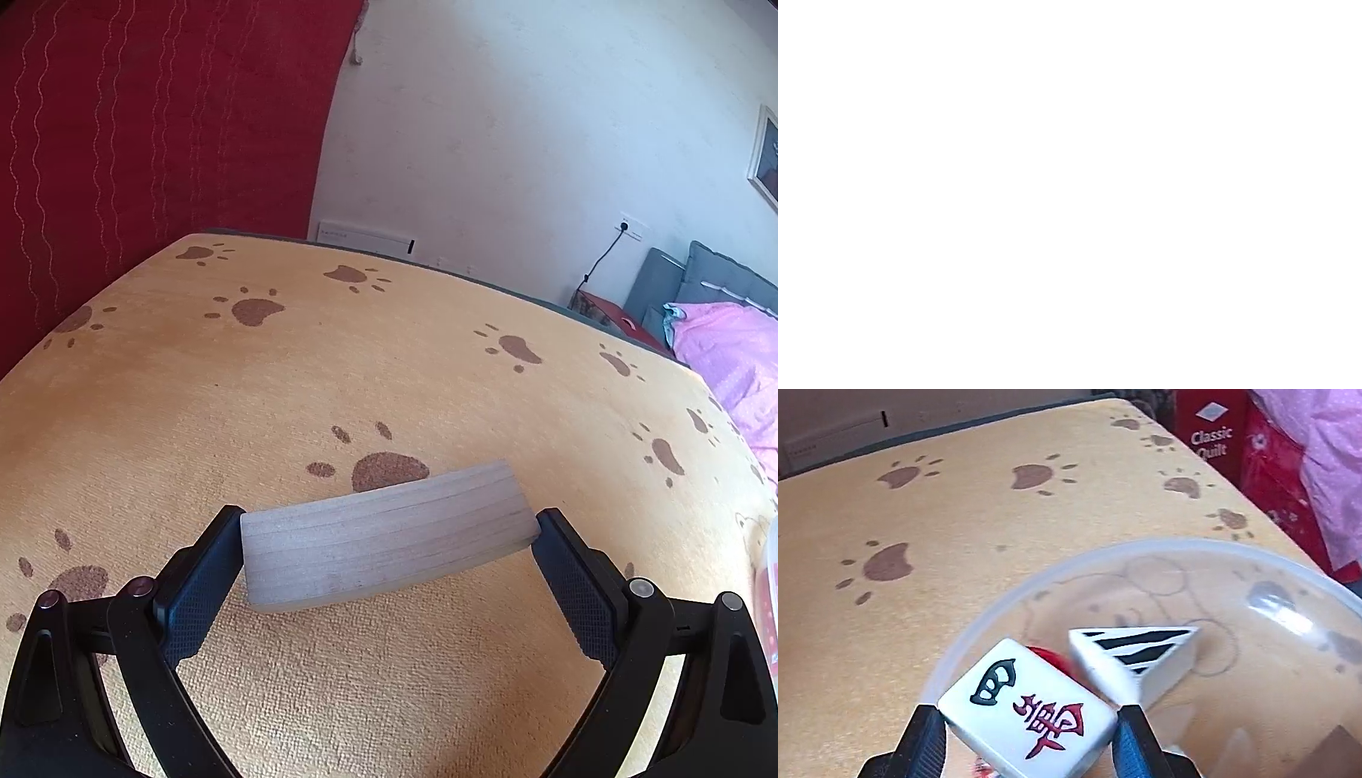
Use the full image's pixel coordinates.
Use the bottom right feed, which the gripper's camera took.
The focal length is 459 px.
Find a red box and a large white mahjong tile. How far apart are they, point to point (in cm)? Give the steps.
Red box: at (1208, 424), depth ≈ 119.3 cm
Large white mahjong tile: at (1022, 743), depth ≈ 10.5 cm
Offset across the image ≈ 74.4 cm
Depth offset = 119.3 − 10.5 = 108.8 cm
Distance = √(offset across the image² + depth offset²) = √(74.4² + 108.8²) = 131.8 cm
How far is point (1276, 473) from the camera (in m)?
1.165
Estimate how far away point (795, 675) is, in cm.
24.2
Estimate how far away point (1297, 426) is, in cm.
102.1
